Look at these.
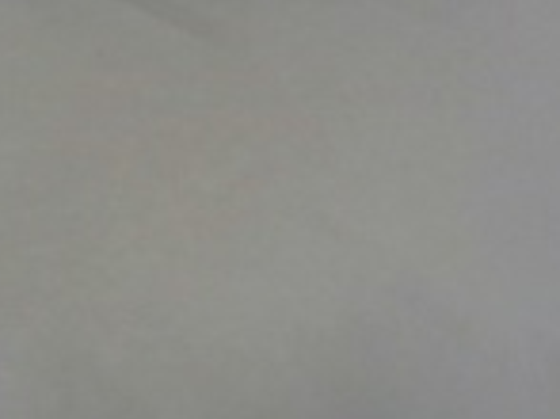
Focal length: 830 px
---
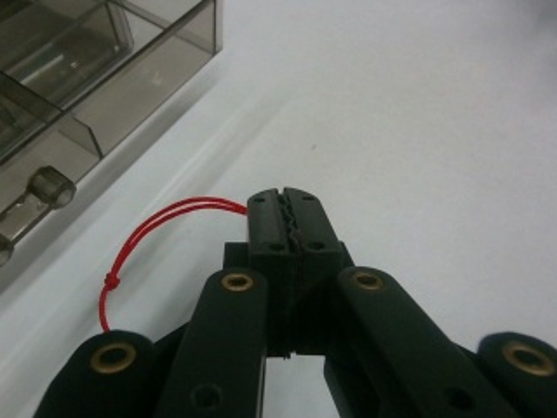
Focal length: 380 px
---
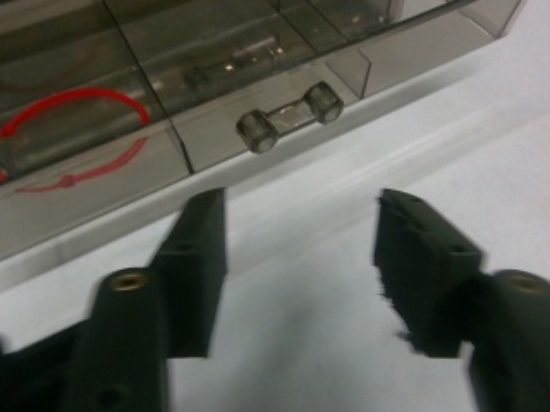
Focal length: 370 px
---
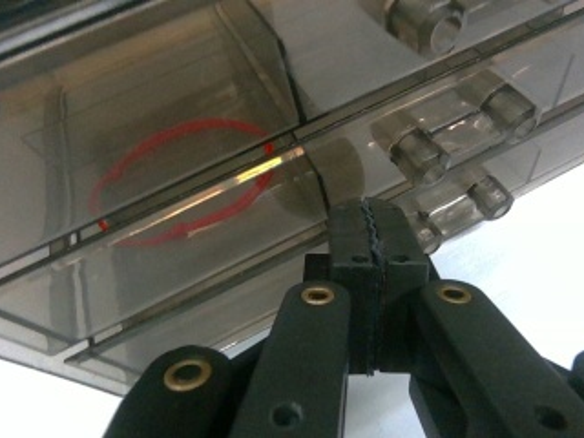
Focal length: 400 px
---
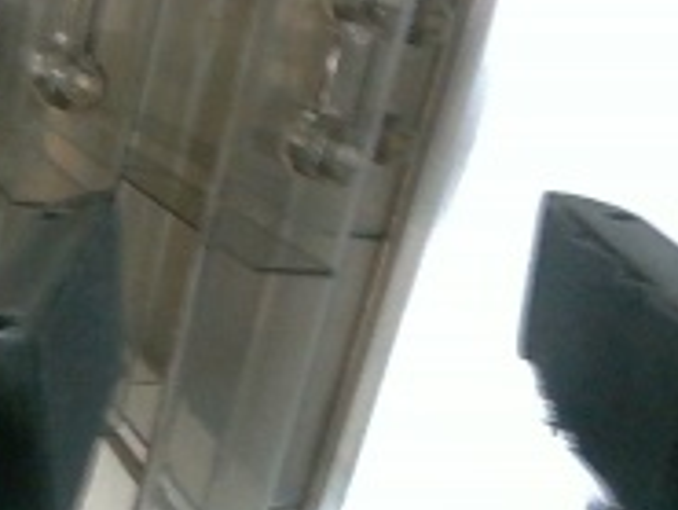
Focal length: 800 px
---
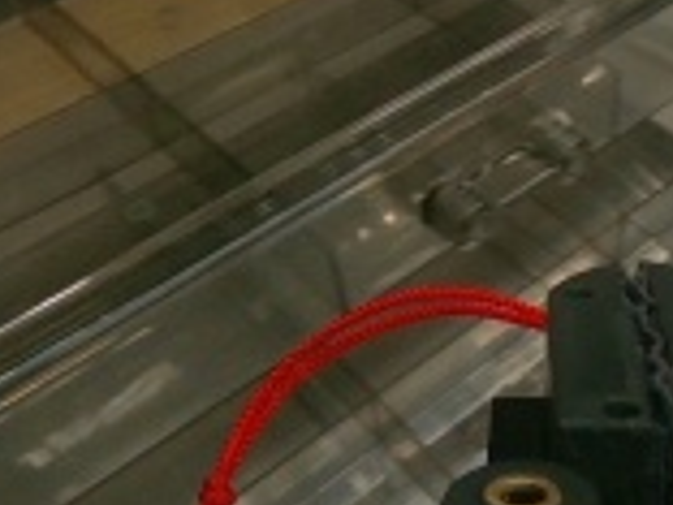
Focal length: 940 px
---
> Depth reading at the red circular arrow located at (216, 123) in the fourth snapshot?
7.2 cm.
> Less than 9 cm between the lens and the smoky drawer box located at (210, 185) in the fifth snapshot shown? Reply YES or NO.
NO
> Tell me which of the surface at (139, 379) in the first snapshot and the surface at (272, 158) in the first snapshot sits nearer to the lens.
Pretty sure it's the surface at (139, 379) in the first snapshot.
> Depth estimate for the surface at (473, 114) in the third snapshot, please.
18.3 cm.
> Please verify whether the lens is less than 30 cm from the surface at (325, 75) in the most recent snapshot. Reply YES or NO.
YES
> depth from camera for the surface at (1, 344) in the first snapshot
About 17.6 cm from the camera.
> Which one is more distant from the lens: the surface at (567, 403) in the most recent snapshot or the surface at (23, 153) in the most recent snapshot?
My answer is the surface at (23, 153) in the most recent snapshot.
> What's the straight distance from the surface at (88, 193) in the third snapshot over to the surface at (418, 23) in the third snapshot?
That's roughly 12.1 cm.
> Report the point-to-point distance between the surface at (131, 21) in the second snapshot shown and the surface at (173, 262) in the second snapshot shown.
14.2 cm or so.
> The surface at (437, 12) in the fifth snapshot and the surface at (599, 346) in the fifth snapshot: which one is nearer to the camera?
The surface at (599, 346) in the fifth snapshot, I think.
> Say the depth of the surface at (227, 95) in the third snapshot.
It's roughly 10.8 cm from the lens.
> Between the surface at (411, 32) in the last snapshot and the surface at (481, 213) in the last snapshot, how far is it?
Just about 7.6 cm.
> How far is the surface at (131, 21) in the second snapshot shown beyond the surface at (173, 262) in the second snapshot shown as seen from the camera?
Around 5.1 cm deeper.
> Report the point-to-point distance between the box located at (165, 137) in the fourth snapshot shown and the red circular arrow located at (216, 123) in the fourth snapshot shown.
Around 0.9 cm, point to point.
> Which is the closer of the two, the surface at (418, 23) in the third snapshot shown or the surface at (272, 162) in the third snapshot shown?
The surface at (418, 23) in the third snapshot shown, by the look of it.
